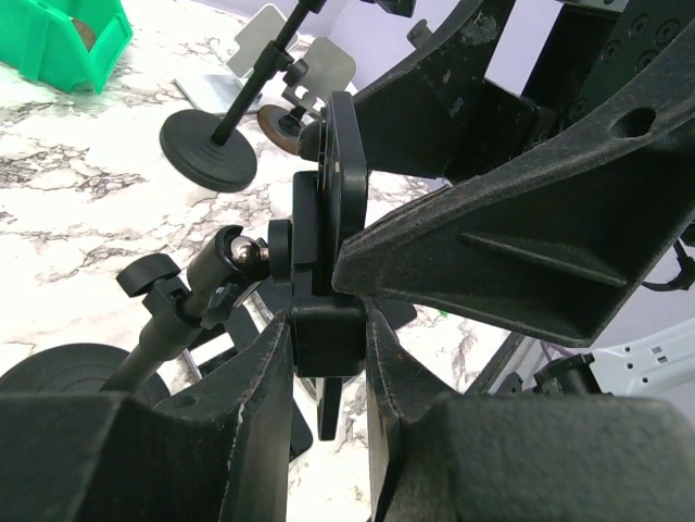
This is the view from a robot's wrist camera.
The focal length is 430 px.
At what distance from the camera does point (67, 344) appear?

294mm

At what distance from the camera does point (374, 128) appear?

190mm

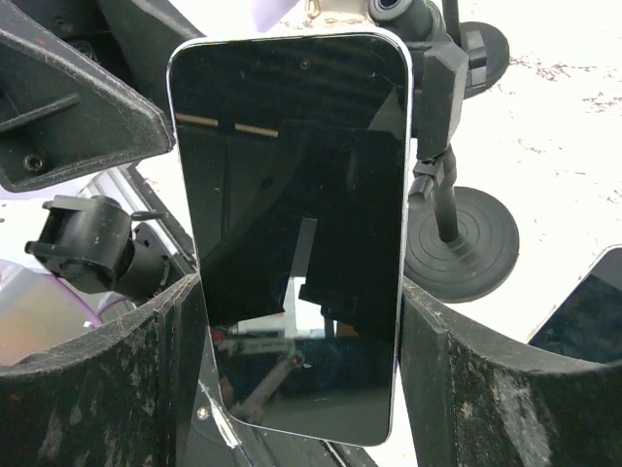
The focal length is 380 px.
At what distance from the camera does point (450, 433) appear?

83mm

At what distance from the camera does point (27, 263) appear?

369mm

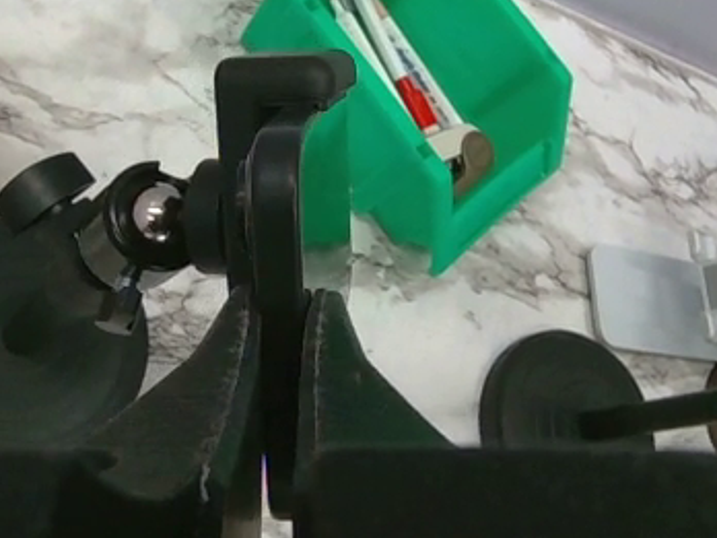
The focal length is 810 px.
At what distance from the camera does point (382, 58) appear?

474mm

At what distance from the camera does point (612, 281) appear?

511mm

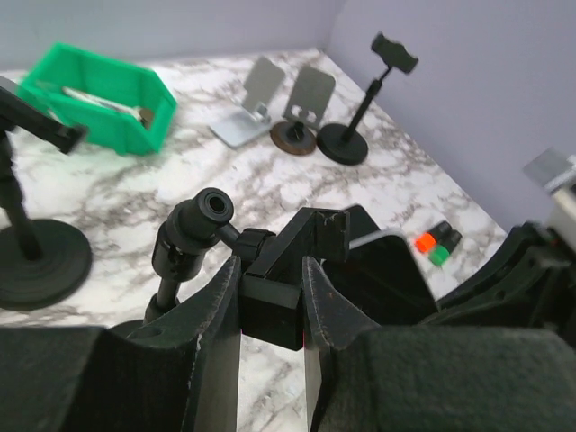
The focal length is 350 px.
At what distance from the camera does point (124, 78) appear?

544mm

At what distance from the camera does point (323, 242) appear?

182mm

